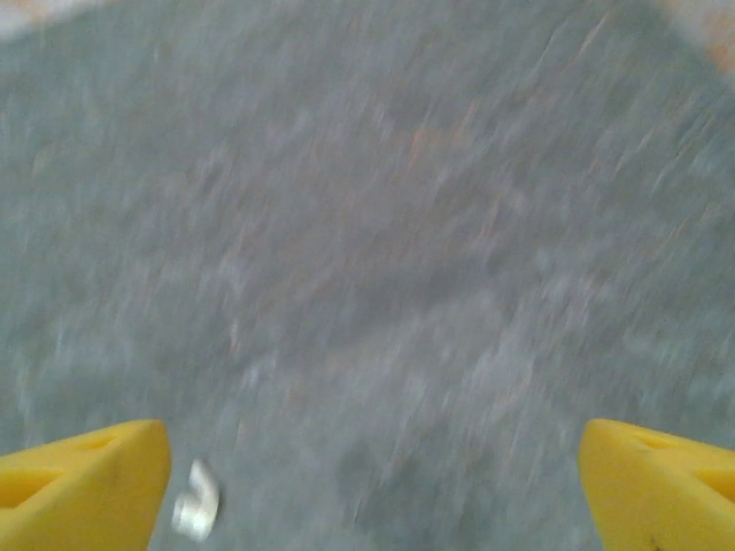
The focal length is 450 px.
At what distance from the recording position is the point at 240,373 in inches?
10.37

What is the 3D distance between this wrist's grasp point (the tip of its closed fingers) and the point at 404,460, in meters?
0.16

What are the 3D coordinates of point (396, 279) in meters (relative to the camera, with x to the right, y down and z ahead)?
(0.015, 0.005, 0.273)

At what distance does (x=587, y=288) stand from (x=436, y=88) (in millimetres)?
172

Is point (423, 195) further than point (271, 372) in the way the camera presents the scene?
Yes

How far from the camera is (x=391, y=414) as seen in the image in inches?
9.69

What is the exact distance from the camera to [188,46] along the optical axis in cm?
36.4

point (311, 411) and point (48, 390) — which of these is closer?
point (311, 411)

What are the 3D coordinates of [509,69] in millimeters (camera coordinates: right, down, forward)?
(98, -145, 320)

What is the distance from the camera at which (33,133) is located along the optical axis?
0.35 meters

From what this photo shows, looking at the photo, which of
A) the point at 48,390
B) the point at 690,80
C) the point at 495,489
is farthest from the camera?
the point at 690,80

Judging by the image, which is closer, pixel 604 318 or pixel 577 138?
pixel 604 318

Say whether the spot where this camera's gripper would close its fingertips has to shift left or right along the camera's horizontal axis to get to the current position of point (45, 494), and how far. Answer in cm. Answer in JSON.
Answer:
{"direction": "left", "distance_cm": 4.6}

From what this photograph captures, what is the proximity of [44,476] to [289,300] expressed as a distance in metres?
0.21

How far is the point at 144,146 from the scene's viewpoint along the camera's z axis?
0.33 metres

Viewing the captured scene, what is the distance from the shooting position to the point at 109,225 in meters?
0.31

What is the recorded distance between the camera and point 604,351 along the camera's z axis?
9.65 inches

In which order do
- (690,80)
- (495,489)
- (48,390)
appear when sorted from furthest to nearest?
(690,80), (48,390), (495,489)

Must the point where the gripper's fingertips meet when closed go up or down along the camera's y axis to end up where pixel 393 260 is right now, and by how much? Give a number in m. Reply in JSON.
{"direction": "up", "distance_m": 0.042}

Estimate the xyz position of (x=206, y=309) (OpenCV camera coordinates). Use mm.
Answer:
(-104, 24, 280)

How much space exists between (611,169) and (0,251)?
0.42 m

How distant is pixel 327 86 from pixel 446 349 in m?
0.21

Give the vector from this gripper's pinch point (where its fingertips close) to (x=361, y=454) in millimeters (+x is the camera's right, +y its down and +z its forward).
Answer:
(-6, 63, 147)

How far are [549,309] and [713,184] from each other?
0.13 m

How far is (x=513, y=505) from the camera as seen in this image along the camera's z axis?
0.22m

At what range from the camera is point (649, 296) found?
0.25 metres

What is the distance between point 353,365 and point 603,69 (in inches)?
10.47
